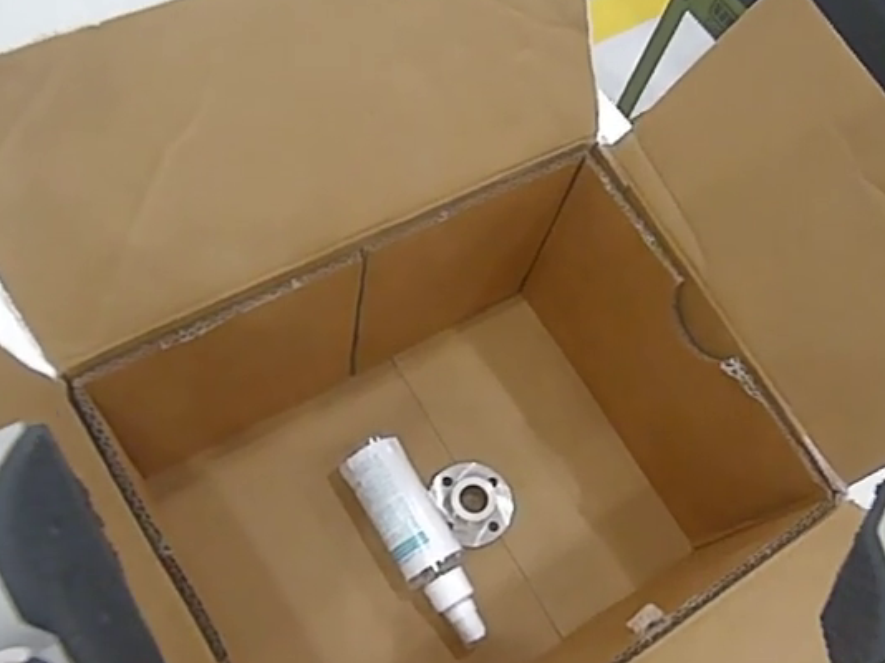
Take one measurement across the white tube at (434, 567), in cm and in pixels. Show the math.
Real size ≈ 13.9 cm
Opposite edges: (365, 446), (476, 640)
Apparent size = √((476 − 365)² + (640 − 446)²) = 224 px
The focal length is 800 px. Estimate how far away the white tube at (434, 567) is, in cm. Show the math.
Distance from the camera = focal length × real size ÷ apparent size = 800 × 13.9 ÷ 224 = 49.6 cm
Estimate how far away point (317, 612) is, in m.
0.51
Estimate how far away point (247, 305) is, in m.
0.39
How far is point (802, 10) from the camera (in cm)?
36.5
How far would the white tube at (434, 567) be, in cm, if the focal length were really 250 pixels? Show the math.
Distance from the camera = focal length × real size ÷ apparent size = 250 × 13.9 ÷ 224 = 15.5 cm
